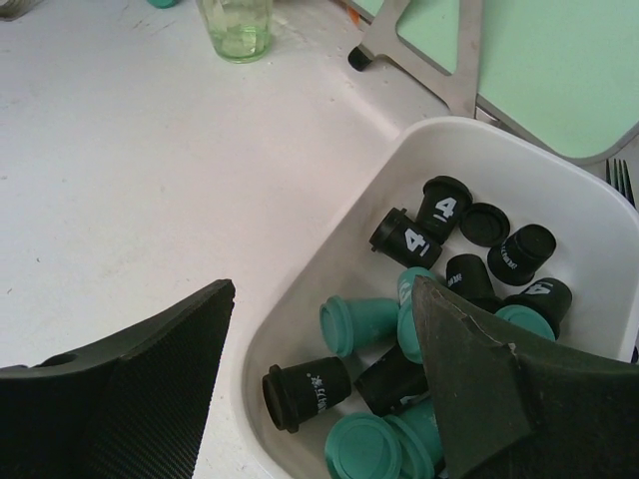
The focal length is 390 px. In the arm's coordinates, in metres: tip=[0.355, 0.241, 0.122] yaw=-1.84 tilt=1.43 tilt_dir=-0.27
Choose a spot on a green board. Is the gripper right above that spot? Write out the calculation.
Green board: at (560, 70)
Going straight down, the gripper lands at: (305, 361)
Gap right in the image ≈ 0.163 m
Gap up in the image ≈ 0.168 m
Image right, in the arm's axes = (cos(yaw), sin(yaw)) = (cos(-1.84), sin(-1.84)) = (-0.266, -0.964)
Image up, in the arm's axes = (-sin(yaw), cos(yaw)) = (0.964, -0.266)
Move = gap right × image right + gap up × image up = 0.163 × (-0.266, -0.964) + 0.168 × (0.964, -0.266) = (0.119, -0.202) m
Target = tip + move = (0.355, 0.241) + (0.119, -0.202) = (0.474, 0.039) m
Distance to move = √(0.119² + (-0.202)²) = 0.234 m
Lined up (within 0.02 m)? 0.234 ≥ 0.02, so no
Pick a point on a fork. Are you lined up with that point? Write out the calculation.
Fork: at (620, 167)
Going straight down, the gripper lands at: (305, 361)
Gap right in the image ≈ 0.255 m
Gap up in the image ≈ 0.158 m
Image right, in the arm's axes = (cos(yaw), sin(yaw)) = (cos(-1.84), sin(-1.84)) = (-0.266, -0.964)
Image up, in the arm's axes = (-sin(yaw), cos(yaw)) = (0.964, -0.266)
Move = gap right × image right + gap up × image up = 0.255 × (-0.266, -0.964) + 0.158 × (0.964, -0.266) = (0.084, -0.288) m
Target = tip + move = (0.355, 0.241) + (0.084, -0.288) = (0.439, -0.047) m
Distance to move = √(0.084² + (-0.288)²) = 0.300 m
Lined up (within 0.02 m)? 0.300 ≥ 0.02, so no
